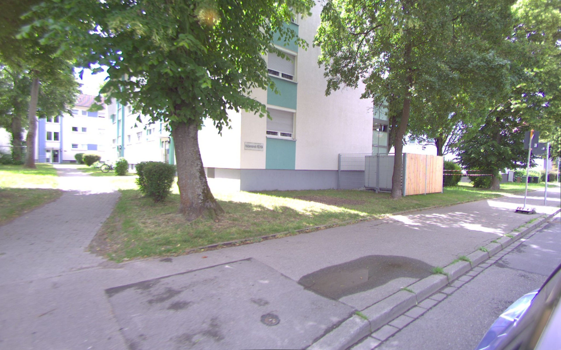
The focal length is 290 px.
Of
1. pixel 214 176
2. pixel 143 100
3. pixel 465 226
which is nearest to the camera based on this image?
pixel 143 100

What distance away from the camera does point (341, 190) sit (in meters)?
13.9

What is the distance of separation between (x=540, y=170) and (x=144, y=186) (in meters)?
58.4

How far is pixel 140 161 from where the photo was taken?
31.3ft

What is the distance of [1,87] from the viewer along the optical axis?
25163 millimetres

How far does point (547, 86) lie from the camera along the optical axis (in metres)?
18.1

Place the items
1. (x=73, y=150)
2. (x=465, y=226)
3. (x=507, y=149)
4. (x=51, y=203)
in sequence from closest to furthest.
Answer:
(x=465, y=226), (x=51, y=203), (x=507, y=149), (x=73, y=150)

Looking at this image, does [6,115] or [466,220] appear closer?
[466,220]

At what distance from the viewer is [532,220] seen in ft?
28.6

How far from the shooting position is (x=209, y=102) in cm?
554

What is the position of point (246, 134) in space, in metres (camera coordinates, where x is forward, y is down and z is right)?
(12.07, -1.48, -1.25)

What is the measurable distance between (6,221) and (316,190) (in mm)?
10540

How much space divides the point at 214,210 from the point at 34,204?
17.5 feet

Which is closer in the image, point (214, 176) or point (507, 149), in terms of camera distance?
point (214, 176)

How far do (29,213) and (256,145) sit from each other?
7.71 meters

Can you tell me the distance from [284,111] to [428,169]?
25.2 feet

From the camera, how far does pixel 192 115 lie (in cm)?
548

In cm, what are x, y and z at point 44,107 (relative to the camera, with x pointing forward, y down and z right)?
(2899, -616, -2317)

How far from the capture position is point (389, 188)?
48.3 feet

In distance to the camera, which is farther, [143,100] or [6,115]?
[6,115]

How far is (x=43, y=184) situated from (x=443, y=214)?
15.0 metres

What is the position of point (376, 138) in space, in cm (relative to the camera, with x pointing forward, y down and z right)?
(1863, -205, 639)

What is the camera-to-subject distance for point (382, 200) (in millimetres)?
11182
